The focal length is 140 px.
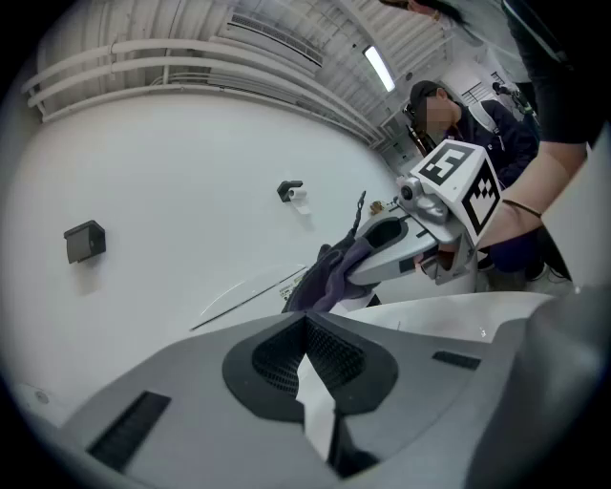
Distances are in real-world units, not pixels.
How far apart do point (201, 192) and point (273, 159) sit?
0.649 meters

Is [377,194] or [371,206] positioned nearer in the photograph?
[371,206]

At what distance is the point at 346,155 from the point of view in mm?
1984

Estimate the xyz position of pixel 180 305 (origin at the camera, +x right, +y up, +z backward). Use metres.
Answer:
(-0.480, -0.242, -0.426)

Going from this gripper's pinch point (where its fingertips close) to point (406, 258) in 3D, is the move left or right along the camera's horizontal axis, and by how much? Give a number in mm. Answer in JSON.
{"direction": "right", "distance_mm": 84}

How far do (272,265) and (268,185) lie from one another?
54.4 cm

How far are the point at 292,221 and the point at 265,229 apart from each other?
0.191 metres

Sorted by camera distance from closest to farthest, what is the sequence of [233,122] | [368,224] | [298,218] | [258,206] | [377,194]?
1. [368,224]
2. [258,206]
3. [298,218]
4. [233,122]
5. [377,194]

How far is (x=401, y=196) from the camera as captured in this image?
15.1 centimetres

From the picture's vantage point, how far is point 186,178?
0.631 metres

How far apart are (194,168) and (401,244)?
1.038m

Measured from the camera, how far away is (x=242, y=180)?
82.6 cm

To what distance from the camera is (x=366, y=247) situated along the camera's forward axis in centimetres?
14.9

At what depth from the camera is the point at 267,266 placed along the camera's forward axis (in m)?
0.686

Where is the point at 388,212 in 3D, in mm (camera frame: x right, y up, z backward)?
(111, 40, -176)

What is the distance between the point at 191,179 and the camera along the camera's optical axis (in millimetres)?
646

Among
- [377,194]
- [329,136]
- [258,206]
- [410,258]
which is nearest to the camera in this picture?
[410,258]

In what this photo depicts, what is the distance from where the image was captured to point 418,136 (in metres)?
3.756

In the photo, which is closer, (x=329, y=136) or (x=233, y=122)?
(x=233, y=122)

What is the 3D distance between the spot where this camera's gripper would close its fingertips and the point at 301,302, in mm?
36

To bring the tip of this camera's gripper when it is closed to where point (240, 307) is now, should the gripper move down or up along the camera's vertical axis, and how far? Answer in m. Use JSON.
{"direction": "down", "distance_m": 0.099}

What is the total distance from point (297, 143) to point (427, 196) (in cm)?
166.5

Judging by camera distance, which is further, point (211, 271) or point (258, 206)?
point (258, 206)

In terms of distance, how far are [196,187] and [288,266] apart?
694 millimetres

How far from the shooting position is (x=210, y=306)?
27.1 centimetres

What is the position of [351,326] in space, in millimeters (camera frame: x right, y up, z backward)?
(28, -50, -77)

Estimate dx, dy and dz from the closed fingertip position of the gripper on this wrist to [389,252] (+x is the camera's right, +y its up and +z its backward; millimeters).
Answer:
(75, 43, -22)
